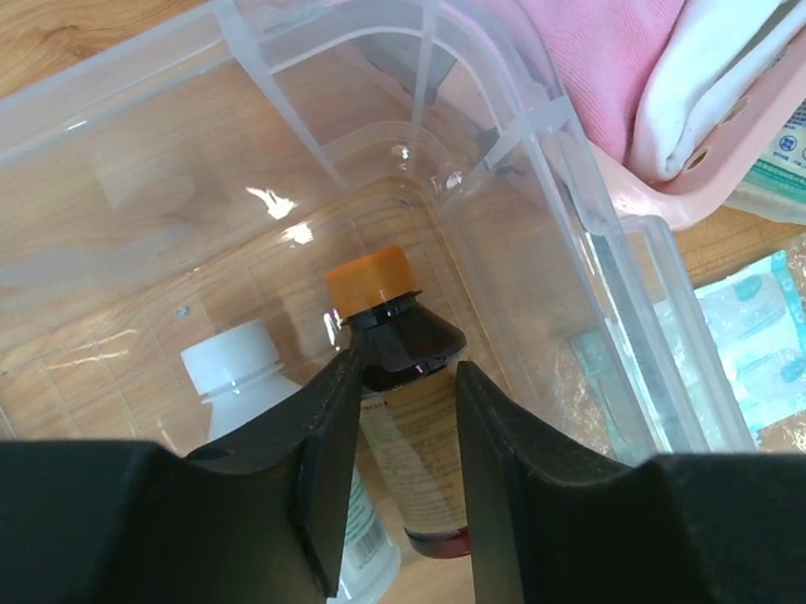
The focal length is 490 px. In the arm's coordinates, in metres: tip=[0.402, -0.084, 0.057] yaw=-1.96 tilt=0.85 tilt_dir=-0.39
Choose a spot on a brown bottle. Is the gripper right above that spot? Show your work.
Brown bottle: at (409, 346)
Where the gripper would land: (408, 367)
Error right in the image ~ 0.000 m
Error up in the image ~ 0.008 m
Image right, in the arm's axes = (cos(yaw), sin(yaw)) = (cos(-1.96), sin(-1.96)) = (-0.379, -0.925)
Image up, in the arm's axes = (-sin(yaw), cos(yaw)) = (0.925, -0.379)
Move = error right * image right + error up * image up = 0.000 * (-0.379, -0.925) + 0.008 * (0.925, -0.379) = (0.007, -0.003) m
Goal = tip + move = (0.402, -0.084) + (0.007, -0.003) = (0.409, -0.087) m
Length of the move = sqrt(0.007**2 + (-0.003)**2) = 0.008 m
Lined up (within 0.02 m)? 0.008 < 0.02, so yes
